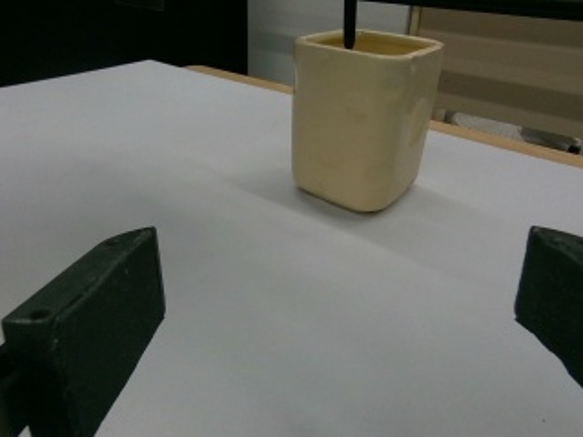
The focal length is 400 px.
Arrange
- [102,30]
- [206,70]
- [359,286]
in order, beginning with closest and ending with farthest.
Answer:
[359,286], [206,70], [102,30]

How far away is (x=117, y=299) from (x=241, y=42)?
73.77 inches

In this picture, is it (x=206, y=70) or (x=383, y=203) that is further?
(x=206, y=70)

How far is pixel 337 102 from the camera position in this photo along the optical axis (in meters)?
0.243

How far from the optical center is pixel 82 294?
6.7 cm

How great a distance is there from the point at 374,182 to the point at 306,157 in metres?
0.052

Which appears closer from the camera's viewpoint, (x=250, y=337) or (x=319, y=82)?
(x=250, y=337)

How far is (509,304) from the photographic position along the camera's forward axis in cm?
20.8

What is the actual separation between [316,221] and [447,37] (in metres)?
1.340

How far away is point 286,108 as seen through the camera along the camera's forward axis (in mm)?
483

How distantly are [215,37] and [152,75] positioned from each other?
117.4 centimetres

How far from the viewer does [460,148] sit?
0.388m

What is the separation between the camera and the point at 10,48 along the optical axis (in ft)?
3.593

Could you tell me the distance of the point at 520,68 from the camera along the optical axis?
1.246m

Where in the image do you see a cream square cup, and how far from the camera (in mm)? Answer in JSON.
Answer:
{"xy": [365, 115], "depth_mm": 236}

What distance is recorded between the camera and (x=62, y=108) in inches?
18.34

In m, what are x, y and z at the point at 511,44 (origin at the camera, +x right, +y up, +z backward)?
(0.701, 0.556, -1.229)

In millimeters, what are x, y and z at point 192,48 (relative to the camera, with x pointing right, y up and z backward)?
(-388, 669, -1562)
